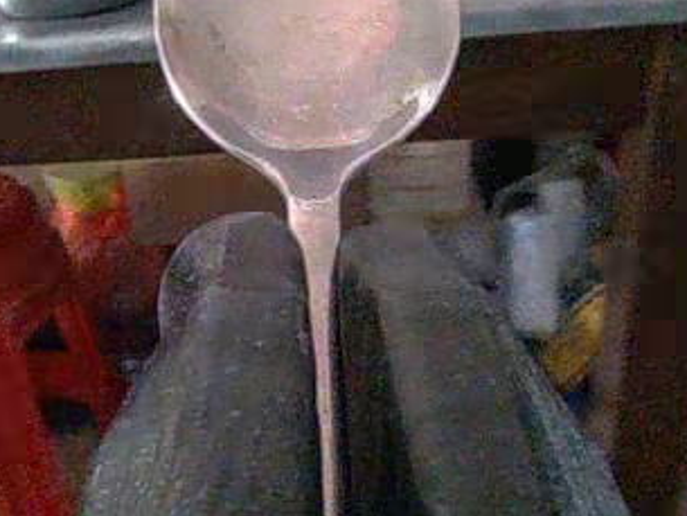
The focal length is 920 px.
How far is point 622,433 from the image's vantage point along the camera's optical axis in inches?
29.37

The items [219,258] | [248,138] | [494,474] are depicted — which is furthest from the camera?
[248,138]

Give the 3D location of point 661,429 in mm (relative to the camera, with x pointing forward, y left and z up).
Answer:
(743, -244, -132)

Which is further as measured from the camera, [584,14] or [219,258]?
[584,14]

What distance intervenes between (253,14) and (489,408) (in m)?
0.071

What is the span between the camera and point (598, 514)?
6.3 cm

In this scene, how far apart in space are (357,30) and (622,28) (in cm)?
50.0

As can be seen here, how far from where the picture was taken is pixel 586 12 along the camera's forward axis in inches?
21.64

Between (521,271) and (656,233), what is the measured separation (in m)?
0.437

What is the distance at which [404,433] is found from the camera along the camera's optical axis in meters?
0.064

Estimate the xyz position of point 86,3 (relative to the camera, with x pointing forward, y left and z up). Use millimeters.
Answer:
(594, 172, 171)

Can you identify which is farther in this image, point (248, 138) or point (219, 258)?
point (248, 138)

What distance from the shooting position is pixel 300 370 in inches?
2.72

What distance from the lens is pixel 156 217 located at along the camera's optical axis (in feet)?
3.804

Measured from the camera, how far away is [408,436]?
6.4 cm

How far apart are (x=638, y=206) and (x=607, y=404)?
7.31 inches

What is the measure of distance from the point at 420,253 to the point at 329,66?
0.035 metres

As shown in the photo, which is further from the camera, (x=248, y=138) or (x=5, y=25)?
(x=5, y=25)

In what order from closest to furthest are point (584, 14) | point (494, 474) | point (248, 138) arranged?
point (494, 474) < point (248, 138) < point (584, 14)

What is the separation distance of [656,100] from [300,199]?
20.98 inches

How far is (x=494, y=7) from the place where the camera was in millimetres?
552

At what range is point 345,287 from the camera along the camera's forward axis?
0.304 ft

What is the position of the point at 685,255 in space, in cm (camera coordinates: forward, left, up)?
(65.9, -23.4, 0.2)
